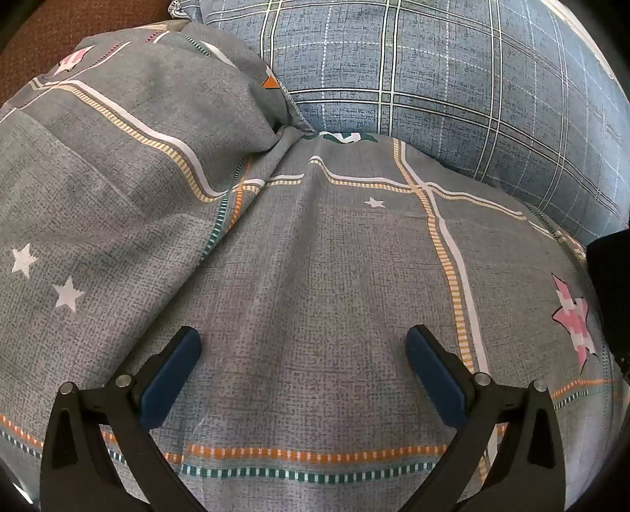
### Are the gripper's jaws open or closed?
Open

### Next, the distance between the spot at (182,441) and the grey sheet at (315,275). Give it in cm.
I get 11.1 centimeters.

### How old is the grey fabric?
Can't tell from the photo

### Which one is more in the foreground, the grey sheet at (315,275) or the spot at (217,132)?
The grey sheet at (315,275), it seems.

### How far away does the spot at (123,249) sit from the point where this was shot? Give it in cm.
It's about 10.2 centimeters away.

### need distance the spot at (143,86) to the spot at (241,329)
Give it in cm.
It comes to 21.3 centimeters.

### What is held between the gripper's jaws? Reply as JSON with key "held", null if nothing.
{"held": null}

